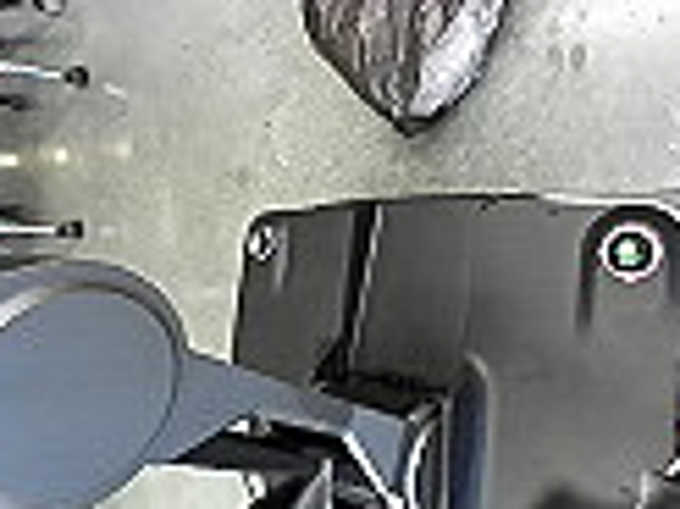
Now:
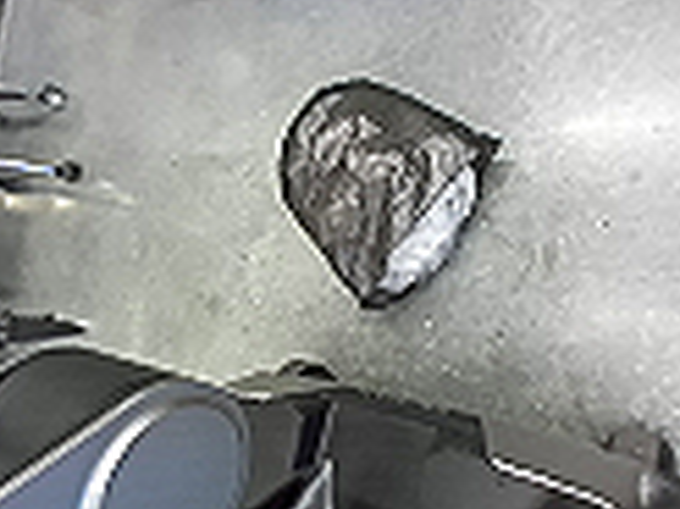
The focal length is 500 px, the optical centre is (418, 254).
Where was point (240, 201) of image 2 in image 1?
[258, 70]
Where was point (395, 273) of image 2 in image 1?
[426, 92]
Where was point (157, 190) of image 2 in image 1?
[171, 77]
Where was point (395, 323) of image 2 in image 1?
[427, 155]
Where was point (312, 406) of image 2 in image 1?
[361, 205]
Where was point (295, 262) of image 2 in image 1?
[321, 118]
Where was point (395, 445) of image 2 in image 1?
[446, 222]
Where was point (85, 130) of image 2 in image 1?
[89, 32]
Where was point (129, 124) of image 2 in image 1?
[133, 17]
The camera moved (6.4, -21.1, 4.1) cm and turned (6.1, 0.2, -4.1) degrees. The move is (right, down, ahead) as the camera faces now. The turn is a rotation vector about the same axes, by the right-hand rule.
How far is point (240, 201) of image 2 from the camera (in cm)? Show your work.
In image 1: (258, 70)
Lens distortion: small
Without the rotation = (258, 70) rotated by (-6.1, -0.2, 4.1) degrees = (273, 118)
Parallax in y = 118 − 201 = -83 px
Pixels from centre = 118 − 254 = -136 px
Depth = (focal length × move down − pixels from centre × move ahead) / parallax = (500 × (-21.1) − (-136) × 4.1) / (-83) = (-10550 − (-557.6)) / (-83) = -9992.4 / (-83) = 120.4 cm
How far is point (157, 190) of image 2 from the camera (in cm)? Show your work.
In image 1: (171, 77)
Lens distortion: small
Without the rotation = (171, 77) rotated by (-6.1, -0.2, 4.1) degrees = (188, 118)
Parallax in y = 118 − 190 = -72 px
Pixels from centre = 118 − 254 = -136 px
Depth = (focal length × move down − pixels from centre × move ahead) / parallax = (500 × (-21.1) − (-136) × 4.1) / (-72) = (-10550 − (-557.6)) / (-72) = -9992.4 / (-72) = 138.8 cm
